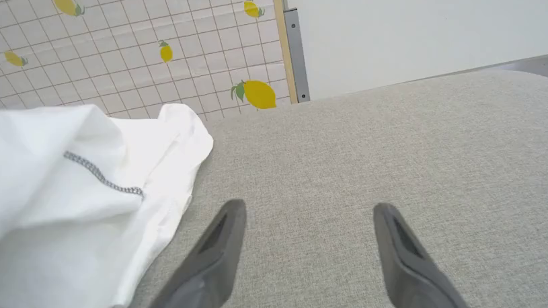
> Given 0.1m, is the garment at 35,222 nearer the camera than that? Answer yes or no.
no
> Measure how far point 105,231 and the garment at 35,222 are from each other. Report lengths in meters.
0.043
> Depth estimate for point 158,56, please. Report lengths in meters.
0.876
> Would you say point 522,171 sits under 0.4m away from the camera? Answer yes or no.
yes
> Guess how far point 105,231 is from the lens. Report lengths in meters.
0.215
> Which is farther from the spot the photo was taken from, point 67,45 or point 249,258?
point 67,45
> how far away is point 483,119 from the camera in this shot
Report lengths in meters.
0.315
